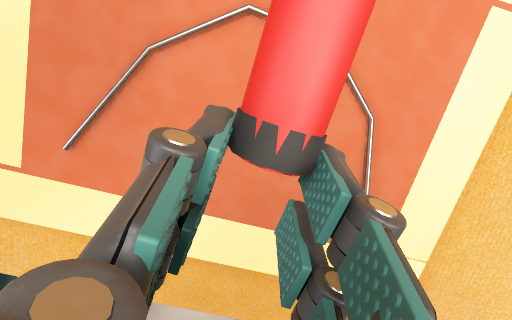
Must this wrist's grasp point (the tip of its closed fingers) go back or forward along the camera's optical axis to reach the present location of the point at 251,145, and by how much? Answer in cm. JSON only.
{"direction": "back", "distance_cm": 1.8}

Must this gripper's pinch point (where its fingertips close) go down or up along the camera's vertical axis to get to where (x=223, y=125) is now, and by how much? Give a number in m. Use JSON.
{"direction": "up", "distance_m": 0.026}

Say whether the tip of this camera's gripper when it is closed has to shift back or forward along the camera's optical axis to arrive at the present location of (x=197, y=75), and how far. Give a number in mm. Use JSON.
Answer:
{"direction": "forward", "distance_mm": 293}

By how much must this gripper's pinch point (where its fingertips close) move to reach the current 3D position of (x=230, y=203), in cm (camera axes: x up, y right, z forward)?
(-5.1, -3.8, 35.0)

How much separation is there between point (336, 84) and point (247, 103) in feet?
0.102

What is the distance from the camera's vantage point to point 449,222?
525 mm

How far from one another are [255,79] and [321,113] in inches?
1.00

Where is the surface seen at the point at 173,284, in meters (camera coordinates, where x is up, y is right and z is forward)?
(-0.213, -0.141, 0.545)

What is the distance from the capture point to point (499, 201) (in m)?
0.516

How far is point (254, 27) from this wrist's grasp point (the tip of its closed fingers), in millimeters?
333

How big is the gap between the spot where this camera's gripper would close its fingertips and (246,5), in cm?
33.2

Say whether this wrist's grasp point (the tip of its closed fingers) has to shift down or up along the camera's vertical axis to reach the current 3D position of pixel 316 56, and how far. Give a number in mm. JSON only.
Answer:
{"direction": "up", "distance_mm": 47}

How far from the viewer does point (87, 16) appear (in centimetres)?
39.6

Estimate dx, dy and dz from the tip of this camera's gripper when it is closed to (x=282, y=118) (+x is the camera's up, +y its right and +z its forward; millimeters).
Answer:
(28, 9, -23)

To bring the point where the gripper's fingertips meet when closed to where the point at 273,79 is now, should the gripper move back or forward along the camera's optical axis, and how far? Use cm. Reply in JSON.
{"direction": "back", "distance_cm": 2.5}

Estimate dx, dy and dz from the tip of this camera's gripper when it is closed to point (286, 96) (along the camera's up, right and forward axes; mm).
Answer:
(35, 10, -25)

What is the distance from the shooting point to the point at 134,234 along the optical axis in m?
0.051

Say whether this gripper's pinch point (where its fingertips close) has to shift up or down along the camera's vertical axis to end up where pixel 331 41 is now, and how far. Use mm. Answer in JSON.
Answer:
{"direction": "up", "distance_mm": 51}

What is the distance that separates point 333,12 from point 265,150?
0.047 metres

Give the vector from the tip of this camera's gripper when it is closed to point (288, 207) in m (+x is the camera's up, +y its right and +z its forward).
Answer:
(-0.007, 0.015, 0.015)
